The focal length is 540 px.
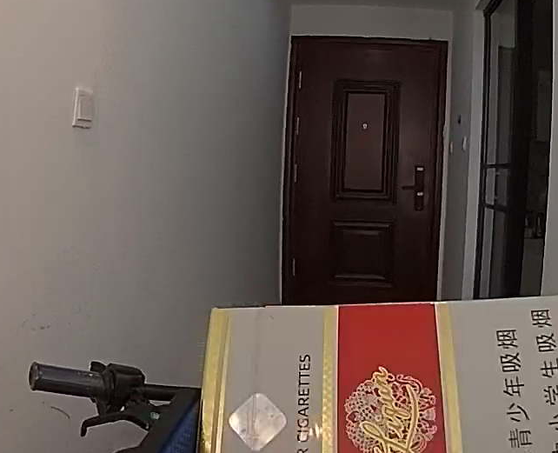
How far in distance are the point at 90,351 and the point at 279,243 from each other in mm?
2845

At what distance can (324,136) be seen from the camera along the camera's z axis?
408.3 cm

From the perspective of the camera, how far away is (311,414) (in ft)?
0.340

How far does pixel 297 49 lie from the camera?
4059mm

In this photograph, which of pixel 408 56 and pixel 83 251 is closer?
pixel 83 251

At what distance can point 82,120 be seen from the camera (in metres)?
1.218

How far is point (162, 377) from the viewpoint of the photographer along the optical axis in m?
1.792

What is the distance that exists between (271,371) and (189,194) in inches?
78.82

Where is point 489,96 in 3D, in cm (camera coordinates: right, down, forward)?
(117.9, -75.9, 283.0)

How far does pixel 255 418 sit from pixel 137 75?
1.545 m

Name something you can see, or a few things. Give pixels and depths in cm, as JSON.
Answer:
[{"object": "cigarette carton", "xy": [407, 432], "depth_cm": 9.7}]

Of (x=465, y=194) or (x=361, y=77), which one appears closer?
(x=465, y=194)

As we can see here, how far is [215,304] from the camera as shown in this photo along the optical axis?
2.463 meters

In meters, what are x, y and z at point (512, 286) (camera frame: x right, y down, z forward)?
(1.086, 0.281, 2.324)

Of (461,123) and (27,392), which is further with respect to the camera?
(461,123)

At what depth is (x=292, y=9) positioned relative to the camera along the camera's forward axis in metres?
4.037

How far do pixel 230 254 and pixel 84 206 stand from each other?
1480 mm

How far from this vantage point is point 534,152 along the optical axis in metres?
2.096
